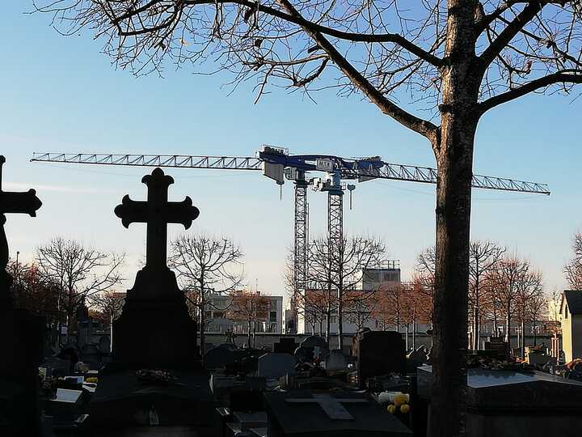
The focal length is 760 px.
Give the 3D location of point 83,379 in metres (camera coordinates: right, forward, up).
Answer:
(-4.55, 16.69, -3.54)

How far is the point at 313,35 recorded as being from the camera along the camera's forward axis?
251 inches

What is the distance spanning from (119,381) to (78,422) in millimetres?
2687

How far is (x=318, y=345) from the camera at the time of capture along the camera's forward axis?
31.9 meters

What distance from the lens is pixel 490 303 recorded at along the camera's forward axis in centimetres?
4703

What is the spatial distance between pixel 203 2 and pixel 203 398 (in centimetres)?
367

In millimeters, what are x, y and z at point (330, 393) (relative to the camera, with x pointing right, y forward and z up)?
(387, 7492, -1725)

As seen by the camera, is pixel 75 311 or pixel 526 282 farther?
pixel 526 282

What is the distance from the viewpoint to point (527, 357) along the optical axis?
35.2m

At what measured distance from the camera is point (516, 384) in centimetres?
753

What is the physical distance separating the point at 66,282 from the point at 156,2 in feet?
142

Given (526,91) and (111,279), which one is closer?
(526,91)

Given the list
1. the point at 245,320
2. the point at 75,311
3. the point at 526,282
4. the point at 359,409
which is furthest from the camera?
the point at 245,320

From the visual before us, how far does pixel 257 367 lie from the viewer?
20.6 m

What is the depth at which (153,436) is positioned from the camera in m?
7.06

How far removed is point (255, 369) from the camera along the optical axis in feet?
68.6

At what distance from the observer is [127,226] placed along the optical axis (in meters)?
9.21

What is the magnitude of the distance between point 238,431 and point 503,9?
266 inches

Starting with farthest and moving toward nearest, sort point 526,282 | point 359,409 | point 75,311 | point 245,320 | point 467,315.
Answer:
point 245,320
point 526,282
point 75,311
point 359,409
point 467,315

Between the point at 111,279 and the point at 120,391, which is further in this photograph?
the point at 111,279

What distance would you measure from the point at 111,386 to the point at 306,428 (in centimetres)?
234

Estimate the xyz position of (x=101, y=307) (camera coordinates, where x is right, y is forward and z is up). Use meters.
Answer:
(-18.97, 76.06, -8.94)

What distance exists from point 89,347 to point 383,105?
1022 inches
